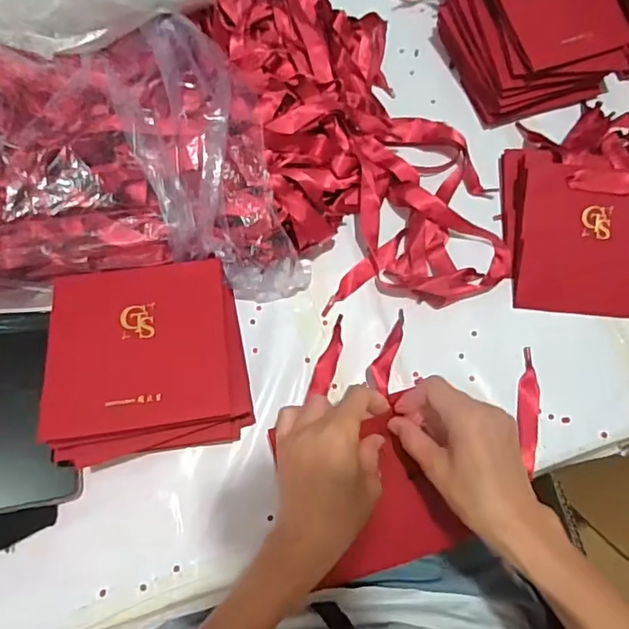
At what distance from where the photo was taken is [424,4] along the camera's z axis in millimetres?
610

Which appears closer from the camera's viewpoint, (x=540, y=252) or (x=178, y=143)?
(x=178, y=143)

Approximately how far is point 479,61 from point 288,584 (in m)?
0.511

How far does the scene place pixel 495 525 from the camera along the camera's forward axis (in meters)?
0.346

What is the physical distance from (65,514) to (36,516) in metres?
0.022

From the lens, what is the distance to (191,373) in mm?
416

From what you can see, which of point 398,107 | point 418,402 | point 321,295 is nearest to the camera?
point 418,402

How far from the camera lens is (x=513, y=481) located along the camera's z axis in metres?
0.361

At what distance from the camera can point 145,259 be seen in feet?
1.471

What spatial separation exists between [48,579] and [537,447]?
0.424m

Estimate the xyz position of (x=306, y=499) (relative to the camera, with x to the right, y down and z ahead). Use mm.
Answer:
(-5, 125, 355)

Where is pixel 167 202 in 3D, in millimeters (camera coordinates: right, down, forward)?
(-120, -92, 427)

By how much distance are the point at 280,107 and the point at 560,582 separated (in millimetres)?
451

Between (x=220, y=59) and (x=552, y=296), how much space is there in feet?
1.300

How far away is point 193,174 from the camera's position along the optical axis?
0.429 metres

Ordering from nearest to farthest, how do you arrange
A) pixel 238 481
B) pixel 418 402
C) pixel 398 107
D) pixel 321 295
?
pixel 418 402 < pixel 238 481 < pixel 321 295 < pixel 398 107

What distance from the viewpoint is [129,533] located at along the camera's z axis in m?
0.447

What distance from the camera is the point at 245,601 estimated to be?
333mm

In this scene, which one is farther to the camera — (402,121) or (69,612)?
(402,121)

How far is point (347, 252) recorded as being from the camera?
516 mm

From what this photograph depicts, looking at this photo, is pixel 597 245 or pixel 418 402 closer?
pixel 418 402

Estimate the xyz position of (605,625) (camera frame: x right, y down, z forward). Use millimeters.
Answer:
(183, 195, 328)

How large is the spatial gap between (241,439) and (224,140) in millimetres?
256
